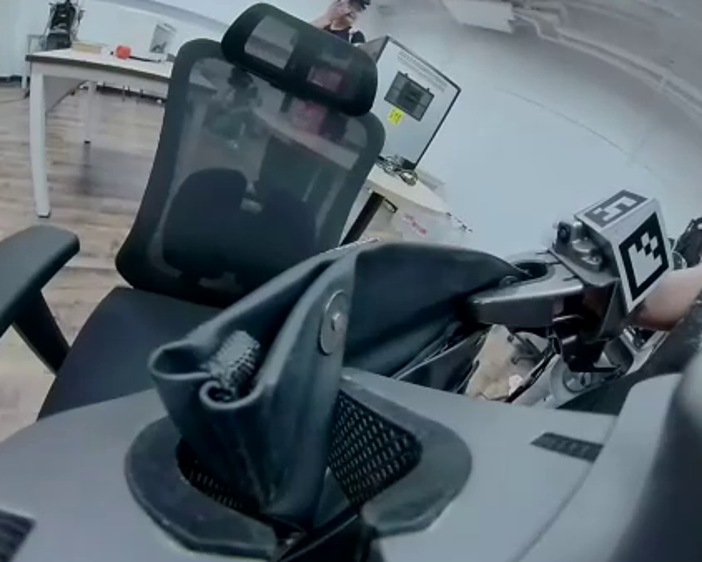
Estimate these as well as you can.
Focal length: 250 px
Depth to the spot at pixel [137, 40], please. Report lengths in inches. around 24.7in
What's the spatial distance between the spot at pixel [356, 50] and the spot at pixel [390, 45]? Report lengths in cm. around 48.2cm
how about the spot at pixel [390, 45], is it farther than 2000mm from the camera no
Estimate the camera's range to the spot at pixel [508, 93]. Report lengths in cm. around 235.2cm
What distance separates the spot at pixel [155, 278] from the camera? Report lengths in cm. around 43.4cm
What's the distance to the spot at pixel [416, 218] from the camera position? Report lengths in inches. around 113.6in
